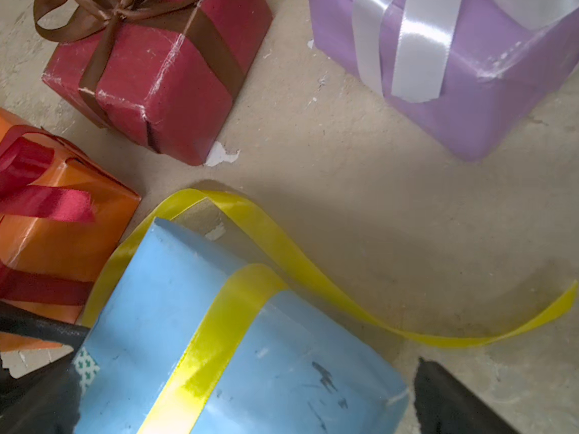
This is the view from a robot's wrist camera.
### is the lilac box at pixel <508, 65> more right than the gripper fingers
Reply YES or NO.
YES

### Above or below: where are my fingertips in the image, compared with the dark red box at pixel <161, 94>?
In the image, the fingertips are below the dark red box at pixel <161, 94>.

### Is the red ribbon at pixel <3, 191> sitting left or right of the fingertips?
The red ribbon at pixel <3, 191>? left.

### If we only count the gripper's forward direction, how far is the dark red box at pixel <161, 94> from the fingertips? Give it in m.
About 0.158 m.

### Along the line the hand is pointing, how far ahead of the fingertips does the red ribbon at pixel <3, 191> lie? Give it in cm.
14.5 cm.

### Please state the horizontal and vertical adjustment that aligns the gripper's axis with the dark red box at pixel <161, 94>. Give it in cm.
Go 5.6 cm to the left and 4.1 cm up.

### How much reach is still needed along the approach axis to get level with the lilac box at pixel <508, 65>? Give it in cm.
7.8 cm in the pointing direction.

